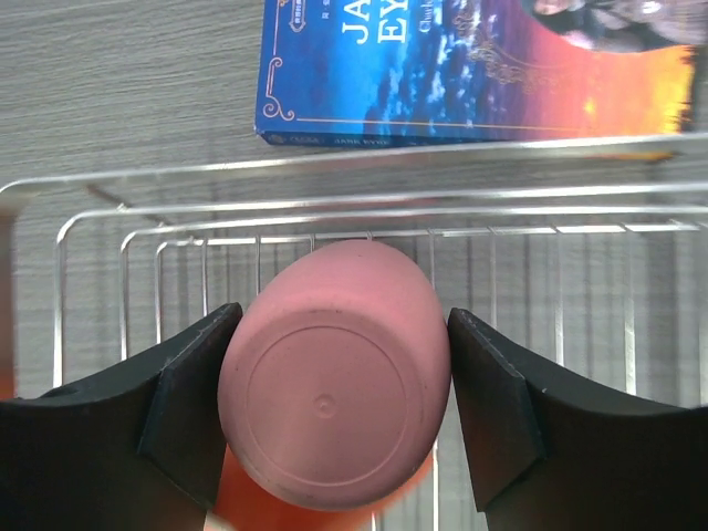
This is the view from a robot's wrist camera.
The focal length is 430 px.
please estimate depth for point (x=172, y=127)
The distance from the camera to point (x=172, y=127) is 26.2 centimetres.
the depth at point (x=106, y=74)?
Looking through the camera, point (x=106, y=74) is about 27.0 centimetres away.
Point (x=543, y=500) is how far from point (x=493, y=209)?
The segment joining point (x=493, y=209) and point (x=543, y=500) has a length of 17.7 centimetres.
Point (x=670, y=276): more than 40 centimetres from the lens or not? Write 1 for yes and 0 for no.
0
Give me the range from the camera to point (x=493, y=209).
Point (x=493, y=209) lies at roughly 23.1 centimetres from the camera.
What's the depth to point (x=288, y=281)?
The z-distance from the camera to point (x=288, y=281) is 10.9 centimetres.
